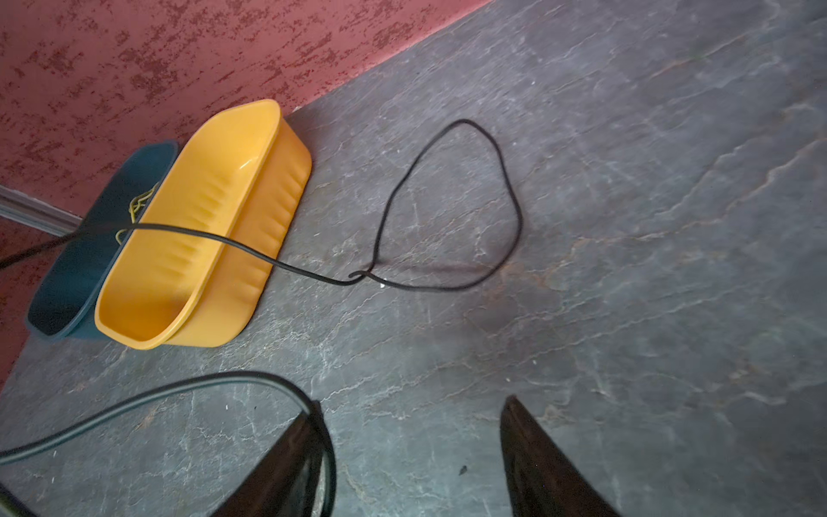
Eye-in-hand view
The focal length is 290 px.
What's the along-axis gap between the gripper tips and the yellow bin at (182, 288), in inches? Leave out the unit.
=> 8.9
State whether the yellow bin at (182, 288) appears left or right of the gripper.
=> left
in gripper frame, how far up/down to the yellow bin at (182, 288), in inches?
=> down by 4.0
